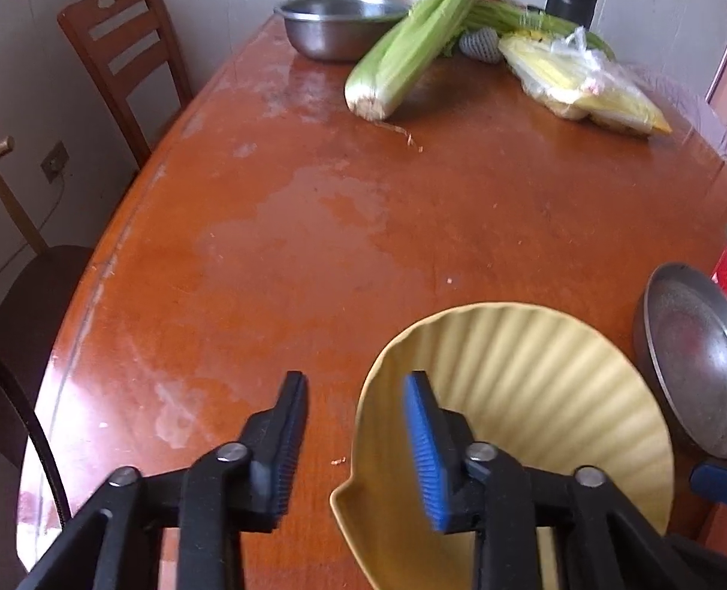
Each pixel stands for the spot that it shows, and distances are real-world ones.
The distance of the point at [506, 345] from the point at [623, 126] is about thirty-seven centimetres.
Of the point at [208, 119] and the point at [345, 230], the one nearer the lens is the point at [345, 230].
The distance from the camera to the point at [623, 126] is thirty-two centimetres.
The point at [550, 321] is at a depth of fifteen centimetres.
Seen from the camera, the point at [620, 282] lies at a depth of twenty centimetres.
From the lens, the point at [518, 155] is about twenty-seven centimetres away.
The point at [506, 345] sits fifteen centimetres from the camera.
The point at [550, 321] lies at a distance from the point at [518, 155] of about eighteen centimetres.
